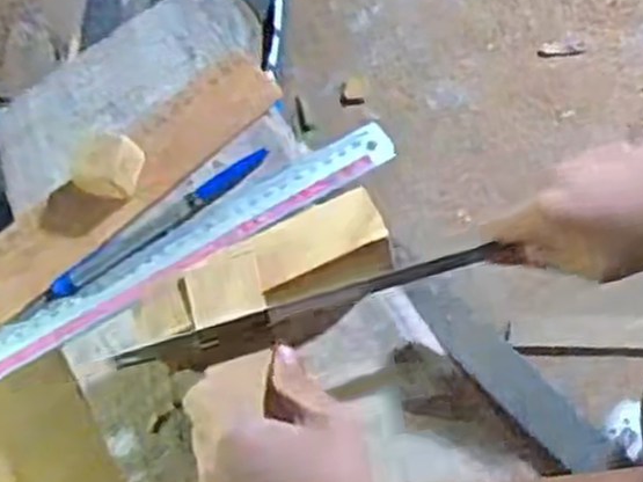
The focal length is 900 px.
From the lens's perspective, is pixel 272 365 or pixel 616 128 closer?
pixel 272 365

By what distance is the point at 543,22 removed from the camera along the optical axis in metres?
1.429

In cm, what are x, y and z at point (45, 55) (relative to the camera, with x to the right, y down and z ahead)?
(-46.7, -31.8, 161.2)

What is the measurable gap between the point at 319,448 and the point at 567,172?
0.173 metres

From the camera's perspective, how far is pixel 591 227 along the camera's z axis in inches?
16.19

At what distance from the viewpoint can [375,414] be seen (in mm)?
474

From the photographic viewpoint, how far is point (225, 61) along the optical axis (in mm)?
581

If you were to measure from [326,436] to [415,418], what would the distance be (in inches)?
3.00

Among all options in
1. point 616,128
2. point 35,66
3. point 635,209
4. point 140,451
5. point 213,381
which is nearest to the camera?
point 635,209

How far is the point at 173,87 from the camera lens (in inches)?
22.83

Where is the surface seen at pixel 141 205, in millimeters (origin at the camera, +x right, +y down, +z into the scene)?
(-105, -21, 547)

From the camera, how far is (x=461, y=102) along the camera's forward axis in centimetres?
138.4

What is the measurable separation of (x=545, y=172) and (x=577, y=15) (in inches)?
12.18

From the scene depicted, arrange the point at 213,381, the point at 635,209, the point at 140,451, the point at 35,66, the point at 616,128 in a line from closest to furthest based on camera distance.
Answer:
the point at 635,209
the point at 213,381
the point at 140,451
the point at 616,128
the point at 35,66

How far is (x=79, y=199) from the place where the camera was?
55.4 cm

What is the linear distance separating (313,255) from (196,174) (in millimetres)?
114

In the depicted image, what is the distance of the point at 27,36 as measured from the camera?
160.8 cm

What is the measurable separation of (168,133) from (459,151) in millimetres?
829

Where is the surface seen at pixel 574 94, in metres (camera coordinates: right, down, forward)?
(0.389, -0.227, 1.360)

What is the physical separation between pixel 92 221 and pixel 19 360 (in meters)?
0.088

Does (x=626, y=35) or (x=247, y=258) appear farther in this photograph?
(x=626, y=35)

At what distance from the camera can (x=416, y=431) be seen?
0.468 metres

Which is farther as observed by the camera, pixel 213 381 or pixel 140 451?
pixel 140 451
